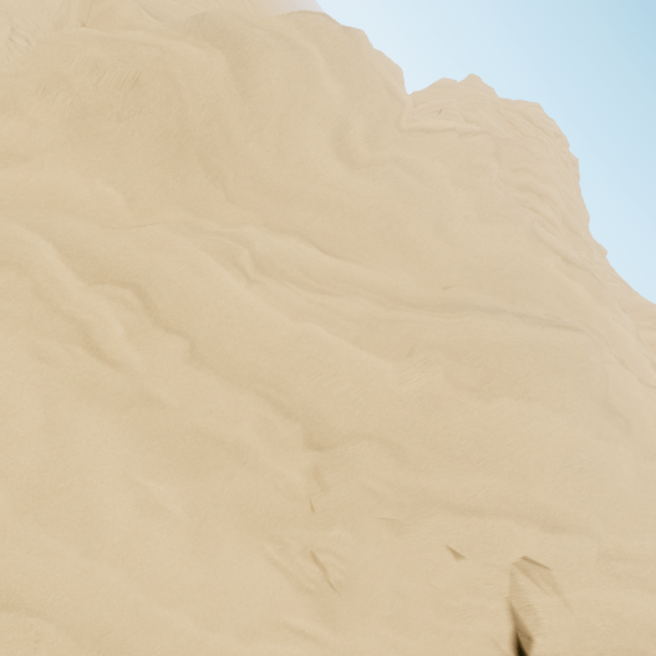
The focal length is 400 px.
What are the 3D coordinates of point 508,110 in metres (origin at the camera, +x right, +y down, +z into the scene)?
(8.20, -9.97, 17.77)

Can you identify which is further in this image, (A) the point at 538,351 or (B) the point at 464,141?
(B) the point at 464,141

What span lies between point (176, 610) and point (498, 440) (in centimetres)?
596

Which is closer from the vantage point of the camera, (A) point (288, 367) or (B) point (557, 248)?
(A) point (288, 367)

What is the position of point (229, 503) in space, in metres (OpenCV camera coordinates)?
(-1.64, 2.89, 6.77)

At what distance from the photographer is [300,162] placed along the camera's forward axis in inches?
319

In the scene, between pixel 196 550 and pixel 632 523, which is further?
pixel 632 523

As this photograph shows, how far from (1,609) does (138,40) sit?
8.90m

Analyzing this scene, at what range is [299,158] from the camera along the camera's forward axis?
8.08 meters

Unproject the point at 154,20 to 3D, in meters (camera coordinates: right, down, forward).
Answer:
(-5.42, -9.64, 11.73)

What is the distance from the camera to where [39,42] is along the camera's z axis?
21.9 ft

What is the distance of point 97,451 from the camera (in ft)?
19.6

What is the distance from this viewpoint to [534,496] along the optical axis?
7.24 metres

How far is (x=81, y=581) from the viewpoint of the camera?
18.7 feet

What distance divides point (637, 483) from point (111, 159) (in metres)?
11.4

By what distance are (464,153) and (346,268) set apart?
3546 millimetres

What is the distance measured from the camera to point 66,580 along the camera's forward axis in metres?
5.61

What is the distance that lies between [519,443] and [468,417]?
0.99 meters

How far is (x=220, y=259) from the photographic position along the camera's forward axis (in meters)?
6.95

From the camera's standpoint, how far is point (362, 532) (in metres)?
7.47

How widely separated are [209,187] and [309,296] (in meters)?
2.96

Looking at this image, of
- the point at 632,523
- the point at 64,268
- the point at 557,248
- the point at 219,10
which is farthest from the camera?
the point at 557,248

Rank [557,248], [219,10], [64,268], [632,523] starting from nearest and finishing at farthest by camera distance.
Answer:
[64,268] < [219,10] < [632,523] < [557,248]
